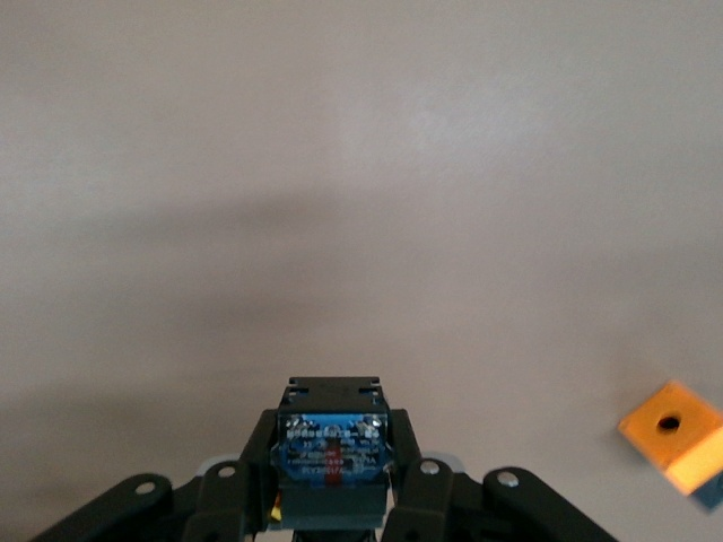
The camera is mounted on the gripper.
- Pixel column 102, row 212 is how far from the camera? Give it in cm. Leave out the unit.
= 40.8
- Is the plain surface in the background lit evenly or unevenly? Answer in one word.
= Unevenly
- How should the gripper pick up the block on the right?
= Move over to the right, line the jaws up with two opposite flat sides, and close gently.
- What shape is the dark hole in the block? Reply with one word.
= Round
- How far into the scene is the orange block at column 673, row 435, counting from the camera? Give it in cm. Leave out the unit.
= 40.5
